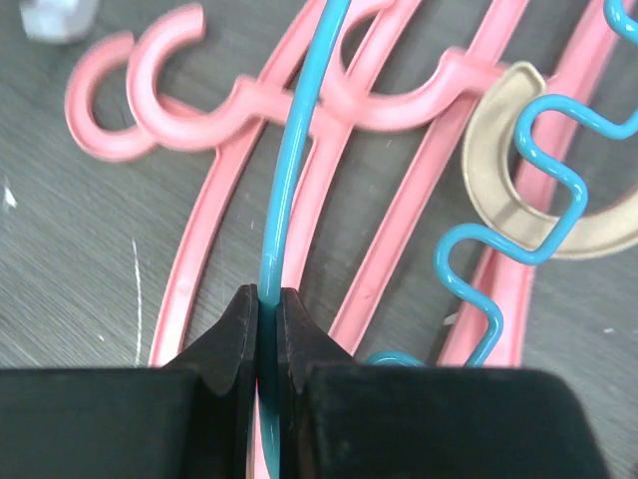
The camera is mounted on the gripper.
[INFO] pixel (318, 126) depth (from camera): 0.225 meters
[INFO] distance from pixel (272, 310) to pixel (364, 336): 0.120 meters
[INFO] depth difference (pixel (415, 204) farther than pixel (272, 310)): 0.107 meters
[INFO] pixel (318, 126) to pixel (415, 204) dist: 0.063 meters
[INFO] dist pixel (344, 104) to pixel (212, 145): 0.074 meters
[INFO] camera range to pixel (575, 275): 0.217 meters
[INFO] camera range to pixel (212, 145): 0.233 meters
